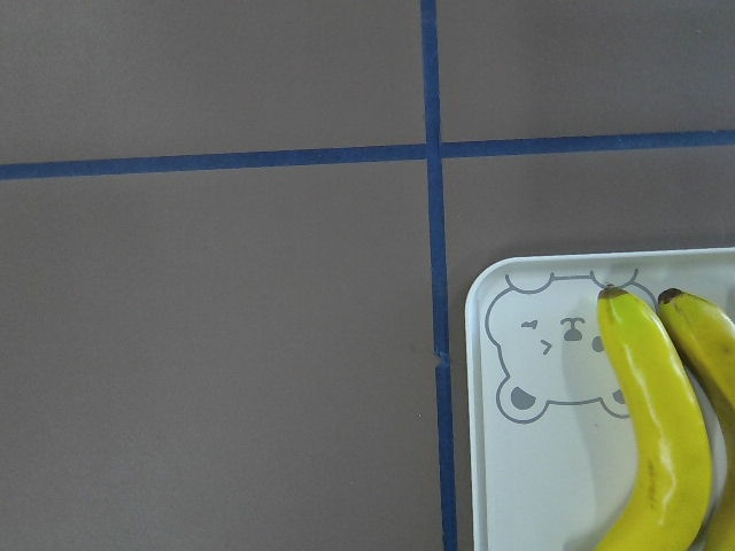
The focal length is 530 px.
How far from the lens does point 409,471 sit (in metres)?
0.36

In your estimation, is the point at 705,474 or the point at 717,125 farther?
the point at 717,125

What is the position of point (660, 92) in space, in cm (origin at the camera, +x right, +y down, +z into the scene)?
(18.8, -12.0, 34.2)

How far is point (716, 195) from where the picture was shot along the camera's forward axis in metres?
0.35

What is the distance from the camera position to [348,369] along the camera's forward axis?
35.2 cm

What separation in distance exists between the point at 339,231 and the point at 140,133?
0.14 meters

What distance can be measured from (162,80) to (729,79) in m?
0.36

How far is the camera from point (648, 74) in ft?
1.12

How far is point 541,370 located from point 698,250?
0.408ft

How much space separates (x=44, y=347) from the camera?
35.0 cm

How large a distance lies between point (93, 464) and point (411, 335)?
0.749ft

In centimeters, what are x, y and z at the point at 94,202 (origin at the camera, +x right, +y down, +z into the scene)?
(-17.6, -4.9, 34.5)

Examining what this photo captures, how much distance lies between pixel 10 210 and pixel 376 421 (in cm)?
27.5

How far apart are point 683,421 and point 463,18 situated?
0.28 metres

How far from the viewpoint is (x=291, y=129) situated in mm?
342

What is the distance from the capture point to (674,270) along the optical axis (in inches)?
13.72

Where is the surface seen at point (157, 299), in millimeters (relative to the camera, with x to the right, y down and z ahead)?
(-137, 13, 348)

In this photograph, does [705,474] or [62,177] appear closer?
[705,474]

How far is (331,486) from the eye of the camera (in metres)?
0.36

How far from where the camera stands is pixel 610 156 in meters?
0.34

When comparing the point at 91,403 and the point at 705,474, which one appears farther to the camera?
the point at 91,403
